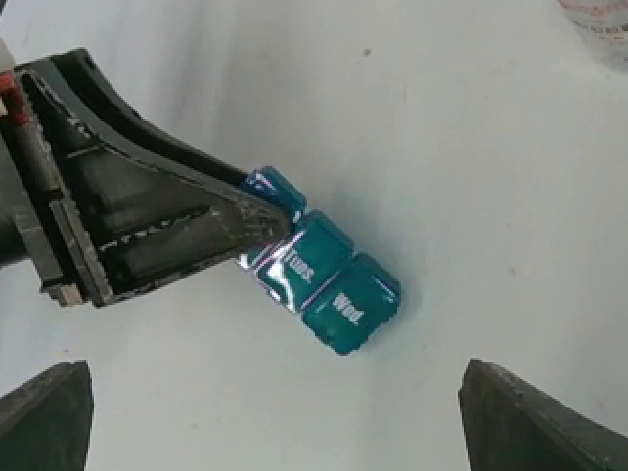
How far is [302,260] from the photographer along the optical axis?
1.070 ft

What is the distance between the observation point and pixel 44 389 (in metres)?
0.122

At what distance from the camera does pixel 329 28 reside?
1.353 ft

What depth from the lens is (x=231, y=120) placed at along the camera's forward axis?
43.9 cm

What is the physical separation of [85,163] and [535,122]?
185mm

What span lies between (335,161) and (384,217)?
0.045 m

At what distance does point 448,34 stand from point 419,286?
0.394 ft

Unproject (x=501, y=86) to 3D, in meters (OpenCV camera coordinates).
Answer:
(0.082, -0.064, 0.343)

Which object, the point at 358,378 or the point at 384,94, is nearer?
the point at 358,378

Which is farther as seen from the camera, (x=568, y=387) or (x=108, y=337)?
(x=108, y=337)

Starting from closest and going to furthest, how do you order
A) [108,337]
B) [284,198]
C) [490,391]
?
[490,391] < [284,198] < [108,337]

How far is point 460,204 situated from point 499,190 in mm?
18

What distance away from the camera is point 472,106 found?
349mm

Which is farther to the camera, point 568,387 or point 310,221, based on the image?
point 310,221

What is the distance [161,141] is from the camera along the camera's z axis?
31.1 centimetres

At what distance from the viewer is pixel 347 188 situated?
37.9cm

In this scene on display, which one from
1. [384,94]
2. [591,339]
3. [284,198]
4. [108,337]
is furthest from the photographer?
[108,337]

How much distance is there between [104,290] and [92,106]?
7.3 cm

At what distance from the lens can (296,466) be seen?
13.99 inches

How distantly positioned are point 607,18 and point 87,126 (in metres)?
0.194

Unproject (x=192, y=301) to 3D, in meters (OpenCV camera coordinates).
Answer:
(-0.068, 0.037, 0.422)

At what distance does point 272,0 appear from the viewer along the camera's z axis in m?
0.444

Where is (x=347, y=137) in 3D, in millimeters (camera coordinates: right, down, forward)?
(16, -48, 387)
